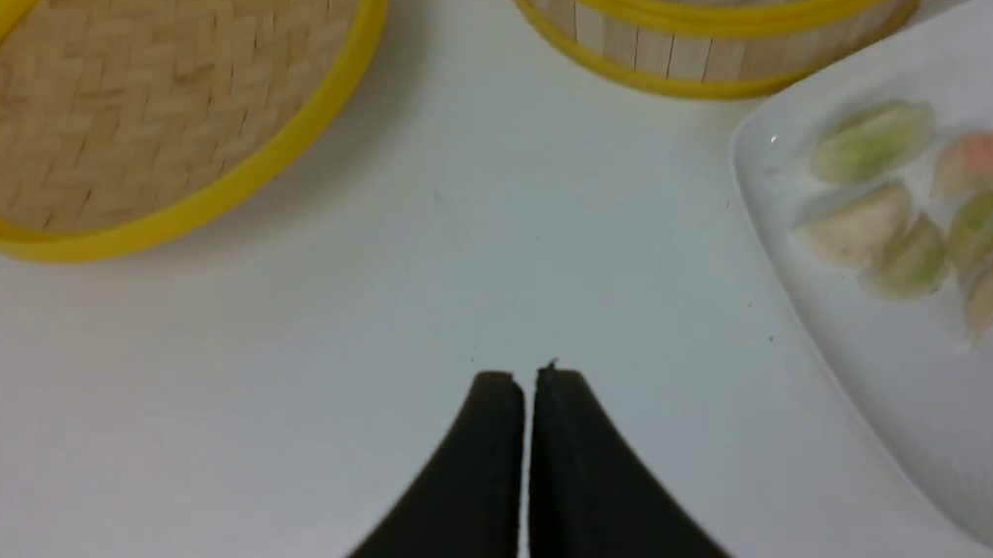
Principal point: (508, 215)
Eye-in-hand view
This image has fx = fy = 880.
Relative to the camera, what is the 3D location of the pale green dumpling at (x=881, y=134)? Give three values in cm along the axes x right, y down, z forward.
(17.9, -3.9, 42.7)
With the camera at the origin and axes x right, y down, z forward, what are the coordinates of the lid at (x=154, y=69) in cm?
(-19.3, -8.0, 48.4)
